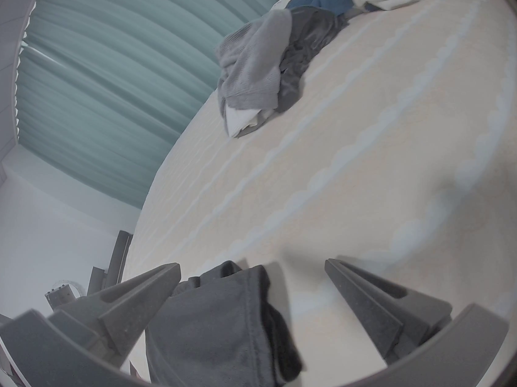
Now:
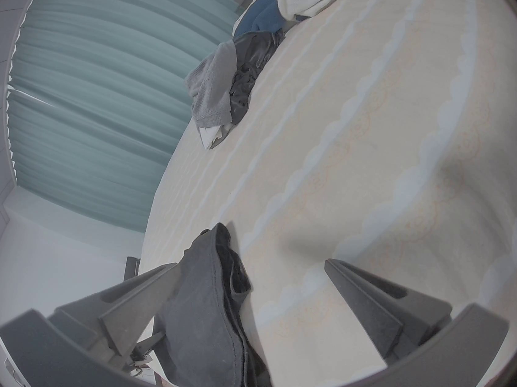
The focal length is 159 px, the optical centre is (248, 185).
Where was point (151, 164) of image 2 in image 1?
[157, 140]
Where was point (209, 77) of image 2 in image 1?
[256, 43]
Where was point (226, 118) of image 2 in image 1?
[271, 101]
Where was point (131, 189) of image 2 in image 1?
[133, 164]
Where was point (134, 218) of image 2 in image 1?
[131, 193]
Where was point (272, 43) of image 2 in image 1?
[333, 26]
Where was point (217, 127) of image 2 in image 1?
[255, 111]
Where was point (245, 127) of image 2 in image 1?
[297, 119]
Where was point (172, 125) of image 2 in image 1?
[185, 103]
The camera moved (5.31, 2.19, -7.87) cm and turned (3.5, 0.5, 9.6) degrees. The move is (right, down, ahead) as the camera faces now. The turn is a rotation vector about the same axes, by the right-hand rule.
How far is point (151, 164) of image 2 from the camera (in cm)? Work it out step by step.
Match in image 1: (157, 140)
Lens distortion: too large to triangulate
Depth: about 166.2 cm
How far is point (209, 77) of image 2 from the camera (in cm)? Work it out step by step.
Match in image 1: (256, 43)
Lens distortion: too large to triangulate
Depth: about 26.9 cm
